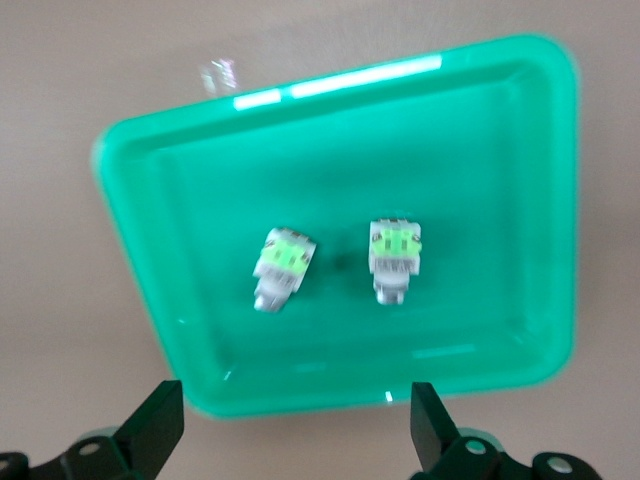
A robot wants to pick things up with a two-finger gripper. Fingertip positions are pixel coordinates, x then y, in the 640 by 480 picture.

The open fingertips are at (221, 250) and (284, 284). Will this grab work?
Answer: No

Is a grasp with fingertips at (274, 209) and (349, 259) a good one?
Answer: No

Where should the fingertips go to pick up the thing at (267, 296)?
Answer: [[248, 253], [313, 282]]

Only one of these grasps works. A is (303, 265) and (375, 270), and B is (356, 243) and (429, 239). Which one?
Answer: B

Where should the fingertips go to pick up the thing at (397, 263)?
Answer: [[354, 258], [428, 261]]

